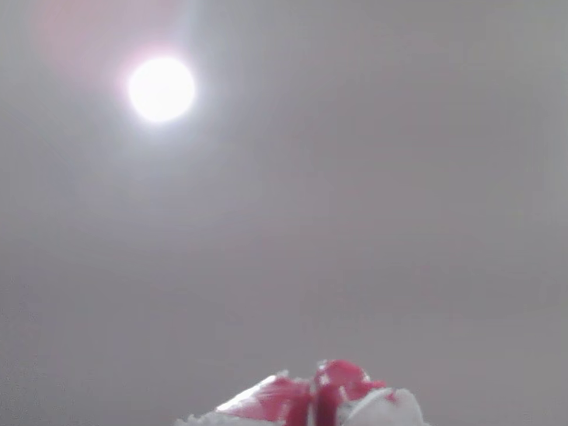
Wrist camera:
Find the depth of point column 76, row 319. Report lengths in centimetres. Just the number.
115.3

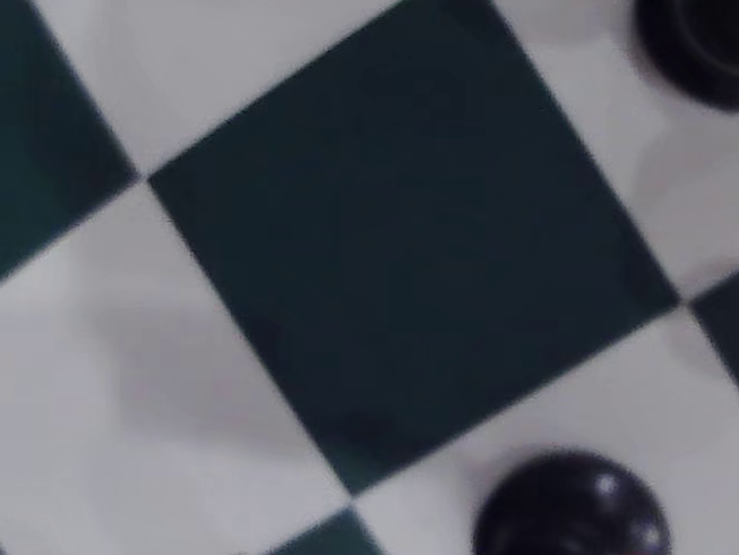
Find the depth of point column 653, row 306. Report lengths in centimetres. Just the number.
12.5

